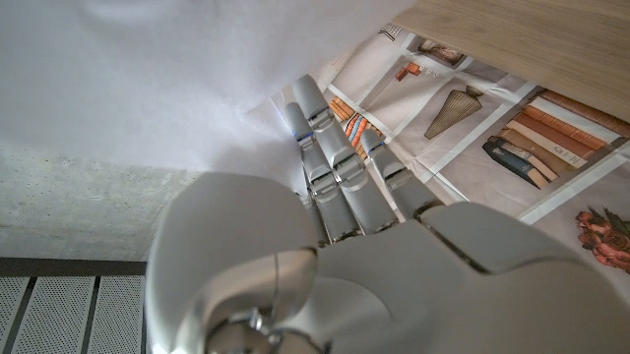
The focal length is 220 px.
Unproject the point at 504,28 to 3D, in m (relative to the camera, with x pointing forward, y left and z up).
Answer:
(0.379, -0.336, 0.246)

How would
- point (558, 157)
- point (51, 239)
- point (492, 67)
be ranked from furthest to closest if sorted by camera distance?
point (51, 239), point (492, 67), point (558, 157)

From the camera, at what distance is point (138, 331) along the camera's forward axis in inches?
39.75

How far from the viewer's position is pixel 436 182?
497 millimetres

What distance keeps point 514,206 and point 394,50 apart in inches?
20.47

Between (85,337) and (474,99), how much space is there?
1542 mm

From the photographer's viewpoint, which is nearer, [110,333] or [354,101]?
[354,101]

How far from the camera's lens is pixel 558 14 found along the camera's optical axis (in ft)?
0.979

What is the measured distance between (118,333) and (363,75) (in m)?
1.411

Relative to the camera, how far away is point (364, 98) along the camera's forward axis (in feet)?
2.348

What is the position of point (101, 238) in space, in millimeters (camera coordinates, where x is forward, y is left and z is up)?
(1021, 972, -239)

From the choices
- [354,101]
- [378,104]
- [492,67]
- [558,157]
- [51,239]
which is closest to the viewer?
[558,157]

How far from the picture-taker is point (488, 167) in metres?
0.441

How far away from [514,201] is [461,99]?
0.241 metres

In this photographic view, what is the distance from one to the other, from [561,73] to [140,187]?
130.2cm

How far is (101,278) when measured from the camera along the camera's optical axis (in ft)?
3.469

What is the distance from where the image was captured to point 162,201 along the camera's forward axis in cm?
103.8

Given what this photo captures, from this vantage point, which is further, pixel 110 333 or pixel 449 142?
pixel 110 333

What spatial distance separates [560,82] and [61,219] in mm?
1551

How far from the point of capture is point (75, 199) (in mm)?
861

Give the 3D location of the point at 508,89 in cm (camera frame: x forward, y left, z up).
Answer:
(45.8, -41.4, 17.8)

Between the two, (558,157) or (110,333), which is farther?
(110,333)

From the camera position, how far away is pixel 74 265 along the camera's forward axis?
1.015 meters
